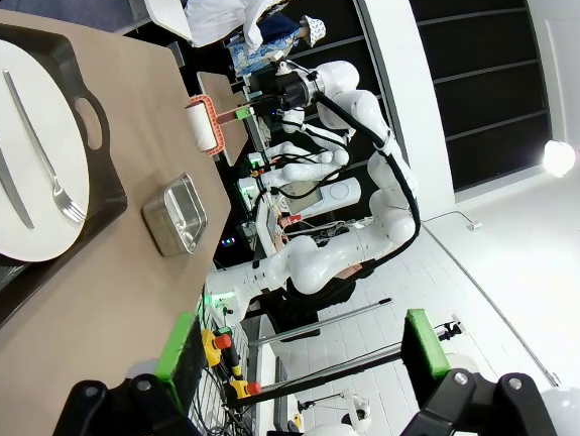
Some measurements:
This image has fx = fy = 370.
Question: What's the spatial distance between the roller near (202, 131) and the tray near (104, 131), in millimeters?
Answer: 285 millimeters.

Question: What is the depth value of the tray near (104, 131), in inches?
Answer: 19.3 inches.

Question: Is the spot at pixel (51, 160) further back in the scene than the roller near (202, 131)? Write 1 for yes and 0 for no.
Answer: 0

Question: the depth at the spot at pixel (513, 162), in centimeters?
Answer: 492.9 centimeters.

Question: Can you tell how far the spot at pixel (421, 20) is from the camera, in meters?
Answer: 4.140 meters.

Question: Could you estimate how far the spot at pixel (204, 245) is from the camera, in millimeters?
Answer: 880 millimeters.

